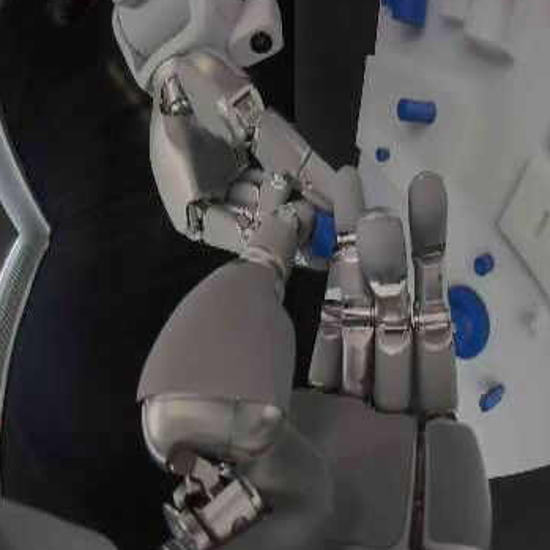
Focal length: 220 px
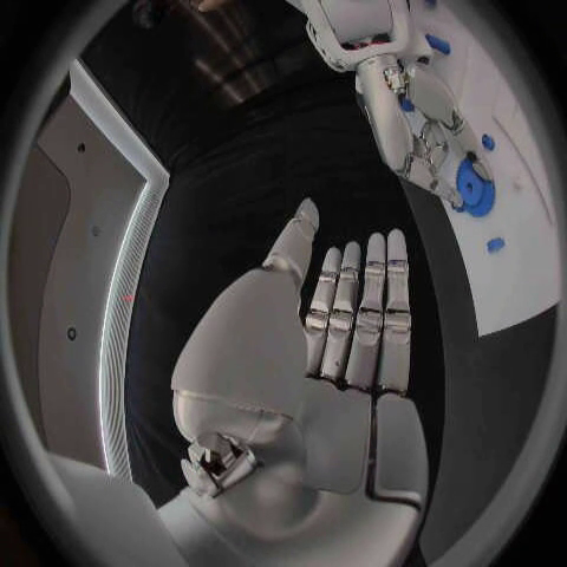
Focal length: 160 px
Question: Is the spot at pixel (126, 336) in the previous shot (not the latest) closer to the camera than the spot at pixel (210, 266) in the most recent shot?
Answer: Yes

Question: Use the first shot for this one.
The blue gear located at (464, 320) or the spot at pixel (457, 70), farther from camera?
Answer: The blue gear located at (464, 320)

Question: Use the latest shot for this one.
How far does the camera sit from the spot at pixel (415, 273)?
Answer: Around 52.3 cm

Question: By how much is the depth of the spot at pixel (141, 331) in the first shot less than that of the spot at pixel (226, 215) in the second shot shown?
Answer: 18.8 cm

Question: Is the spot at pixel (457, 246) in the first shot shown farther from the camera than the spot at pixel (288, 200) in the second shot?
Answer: No

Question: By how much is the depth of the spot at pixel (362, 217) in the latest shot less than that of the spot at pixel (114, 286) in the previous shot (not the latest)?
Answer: 14.0 cm

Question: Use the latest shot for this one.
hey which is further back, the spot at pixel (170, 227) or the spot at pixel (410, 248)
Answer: The spot at pixel (170, 227)

